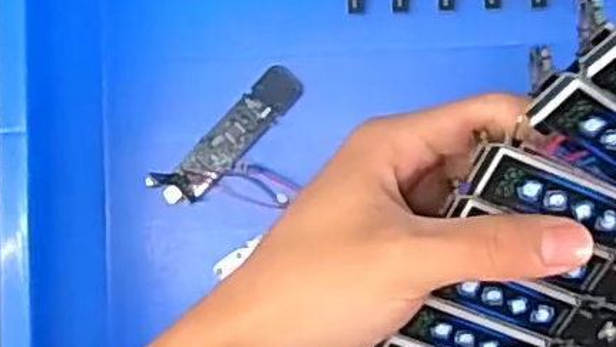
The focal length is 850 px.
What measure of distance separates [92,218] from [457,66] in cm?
18.7

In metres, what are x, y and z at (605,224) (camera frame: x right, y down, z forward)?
(0.092, 0.016, 0.258)

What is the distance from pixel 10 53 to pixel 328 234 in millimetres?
174

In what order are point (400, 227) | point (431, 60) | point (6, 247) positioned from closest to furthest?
1. point (400, 227)
2. point (6, 247)
3. point (431, 60)

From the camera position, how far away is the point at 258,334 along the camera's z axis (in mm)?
273

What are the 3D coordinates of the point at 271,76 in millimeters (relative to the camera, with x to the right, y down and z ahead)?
(-17, -46, 406)

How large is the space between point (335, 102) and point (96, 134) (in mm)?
116

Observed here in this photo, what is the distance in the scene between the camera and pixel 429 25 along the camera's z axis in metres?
0.39

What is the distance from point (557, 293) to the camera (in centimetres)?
27.5

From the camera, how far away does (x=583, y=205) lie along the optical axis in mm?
256

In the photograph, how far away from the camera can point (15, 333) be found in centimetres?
35.3

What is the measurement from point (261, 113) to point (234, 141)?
1.8cm

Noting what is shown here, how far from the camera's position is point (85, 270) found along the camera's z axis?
1.315ft

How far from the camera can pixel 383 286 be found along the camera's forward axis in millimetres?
256

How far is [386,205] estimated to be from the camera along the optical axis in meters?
0.27

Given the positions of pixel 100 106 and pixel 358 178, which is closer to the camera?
pixel 358 178

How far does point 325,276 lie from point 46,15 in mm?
193

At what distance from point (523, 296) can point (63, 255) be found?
0.677 ft

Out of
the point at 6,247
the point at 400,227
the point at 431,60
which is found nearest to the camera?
the point at 400,227

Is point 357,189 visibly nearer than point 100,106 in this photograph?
Yes

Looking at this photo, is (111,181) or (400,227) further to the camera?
(111,181)

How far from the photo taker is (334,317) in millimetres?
263

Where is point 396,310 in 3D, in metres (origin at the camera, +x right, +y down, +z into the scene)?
(0.027, 0.043, 0.261)
